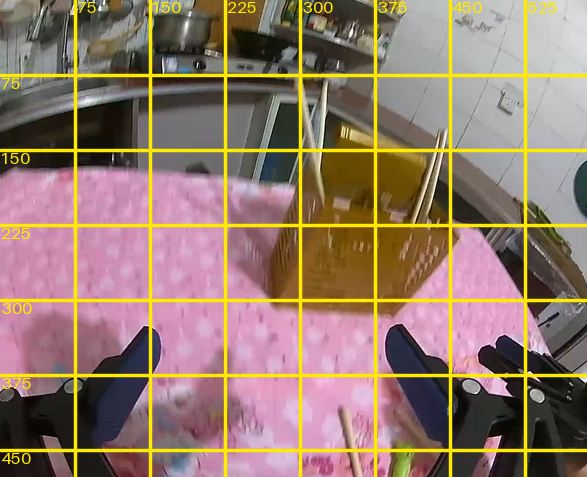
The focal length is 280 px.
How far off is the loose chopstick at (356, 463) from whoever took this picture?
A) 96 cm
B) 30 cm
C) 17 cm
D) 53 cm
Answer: C) 17 cm
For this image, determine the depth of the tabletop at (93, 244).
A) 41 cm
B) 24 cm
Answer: B) 24 cm
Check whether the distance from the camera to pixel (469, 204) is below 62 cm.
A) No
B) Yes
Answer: A) No
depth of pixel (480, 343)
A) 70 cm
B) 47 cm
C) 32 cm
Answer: C) 32 cm
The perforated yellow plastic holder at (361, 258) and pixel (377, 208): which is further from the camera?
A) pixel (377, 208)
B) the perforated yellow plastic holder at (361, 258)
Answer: A) pixel (377, 208)
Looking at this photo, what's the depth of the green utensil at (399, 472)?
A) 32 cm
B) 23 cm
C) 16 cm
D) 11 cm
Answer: C) 16 cm
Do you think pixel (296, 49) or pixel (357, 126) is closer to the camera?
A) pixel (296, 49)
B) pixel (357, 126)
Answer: B) pixel (357, 126)
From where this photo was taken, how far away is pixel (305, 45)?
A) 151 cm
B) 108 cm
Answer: A) 151 cm
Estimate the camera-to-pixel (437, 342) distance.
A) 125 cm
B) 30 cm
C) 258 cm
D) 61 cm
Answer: B) 30 cm
